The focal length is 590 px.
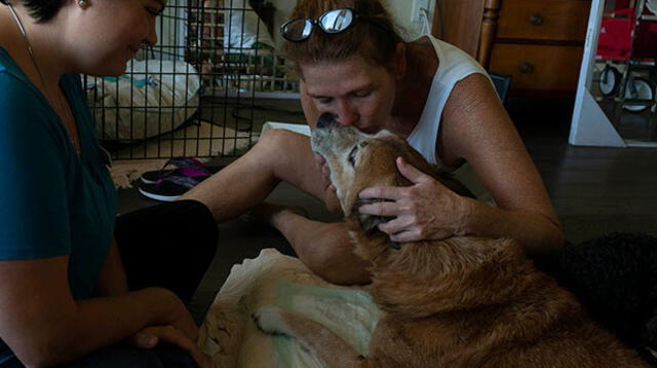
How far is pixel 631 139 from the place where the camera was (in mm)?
4277

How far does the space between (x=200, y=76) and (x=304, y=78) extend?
222 cm

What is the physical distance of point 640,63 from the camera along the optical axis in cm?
414

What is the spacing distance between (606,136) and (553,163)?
84 cm

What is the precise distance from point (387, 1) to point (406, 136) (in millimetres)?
407

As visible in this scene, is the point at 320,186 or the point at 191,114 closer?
the point at 320,186

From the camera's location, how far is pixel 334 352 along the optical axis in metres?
1.52

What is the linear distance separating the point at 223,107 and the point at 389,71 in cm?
260

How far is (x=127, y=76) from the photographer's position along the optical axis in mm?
3514

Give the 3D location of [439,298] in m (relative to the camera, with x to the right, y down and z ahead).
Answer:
(0.23, 0.24, 1.23)

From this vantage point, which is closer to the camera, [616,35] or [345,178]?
[345,178]

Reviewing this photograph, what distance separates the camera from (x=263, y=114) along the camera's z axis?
4188 millimetres

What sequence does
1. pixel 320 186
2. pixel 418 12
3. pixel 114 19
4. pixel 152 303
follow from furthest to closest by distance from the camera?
1. pixel 418 12
2. pixel 320 186
3. pixel 152 303
4. pixel 114 19

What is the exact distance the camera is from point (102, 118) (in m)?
2.98

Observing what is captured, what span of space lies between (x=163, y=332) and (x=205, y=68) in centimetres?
340

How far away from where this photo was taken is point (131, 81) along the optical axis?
3.06m

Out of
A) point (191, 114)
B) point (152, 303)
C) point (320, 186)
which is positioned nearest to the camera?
point (152, 303)

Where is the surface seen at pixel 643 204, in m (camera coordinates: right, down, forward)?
(1.61, 0.10, 3.00)

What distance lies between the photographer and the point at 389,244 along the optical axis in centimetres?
129

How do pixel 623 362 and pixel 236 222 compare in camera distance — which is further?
pixel 236 222

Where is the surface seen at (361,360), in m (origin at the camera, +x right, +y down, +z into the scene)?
(0.08, 0.44, 1.45)

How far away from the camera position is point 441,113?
1611mm

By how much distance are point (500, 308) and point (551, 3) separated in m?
3.39
